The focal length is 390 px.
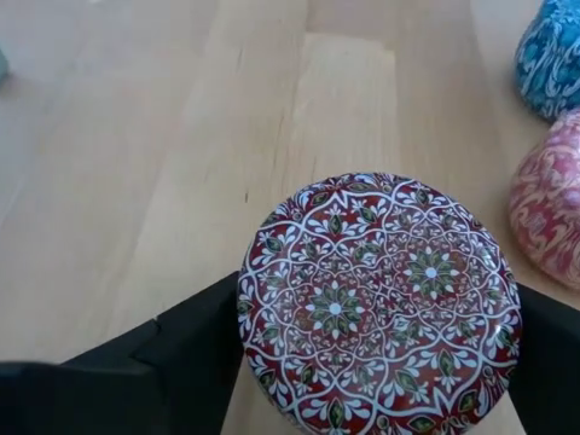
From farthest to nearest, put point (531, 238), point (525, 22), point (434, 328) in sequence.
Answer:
point (525, 22) → point (531, 238) → point (434, 328)

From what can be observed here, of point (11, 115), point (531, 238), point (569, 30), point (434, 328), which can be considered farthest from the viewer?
point (11, 115)

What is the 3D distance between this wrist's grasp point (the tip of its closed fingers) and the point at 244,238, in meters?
0.054

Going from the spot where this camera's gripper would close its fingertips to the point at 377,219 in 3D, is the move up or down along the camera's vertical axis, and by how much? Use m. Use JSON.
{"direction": "up", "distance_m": 0.020}

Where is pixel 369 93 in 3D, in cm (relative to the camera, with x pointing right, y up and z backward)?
(3.8, 5.9, -18.5)

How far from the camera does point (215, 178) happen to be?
15.8cm

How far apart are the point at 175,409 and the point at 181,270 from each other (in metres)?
0.075

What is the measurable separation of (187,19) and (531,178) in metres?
0.183

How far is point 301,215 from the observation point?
0.091 meters

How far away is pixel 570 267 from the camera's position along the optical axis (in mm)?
123

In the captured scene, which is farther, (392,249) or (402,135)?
(402,135)

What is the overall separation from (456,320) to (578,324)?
22 mm

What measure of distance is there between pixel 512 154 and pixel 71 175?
185 millimetres

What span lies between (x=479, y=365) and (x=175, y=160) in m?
0.132

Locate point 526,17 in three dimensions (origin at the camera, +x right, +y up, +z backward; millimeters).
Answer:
(144, 122, -224)

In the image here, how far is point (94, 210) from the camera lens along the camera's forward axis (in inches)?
5.90

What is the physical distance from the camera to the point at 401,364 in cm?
7.8

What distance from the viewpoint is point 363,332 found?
8.1cm

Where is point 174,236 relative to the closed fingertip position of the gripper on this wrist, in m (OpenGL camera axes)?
(-0.062, 0.013, -0.037)

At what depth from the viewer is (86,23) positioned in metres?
0.206

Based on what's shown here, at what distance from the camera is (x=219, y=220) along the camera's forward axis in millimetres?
148

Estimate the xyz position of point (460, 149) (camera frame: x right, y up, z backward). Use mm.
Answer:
(77, 31, -168)

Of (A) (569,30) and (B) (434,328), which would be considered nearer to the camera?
(B) (434,328)

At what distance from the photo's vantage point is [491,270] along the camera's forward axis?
3.22 inches

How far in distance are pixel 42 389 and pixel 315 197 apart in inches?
2.52

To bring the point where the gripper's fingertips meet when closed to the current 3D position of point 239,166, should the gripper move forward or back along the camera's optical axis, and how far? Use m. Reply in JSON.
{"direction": "forward", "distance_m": 0.054}

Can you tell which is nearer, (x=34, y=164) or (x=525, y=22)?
(x=34, y=164)
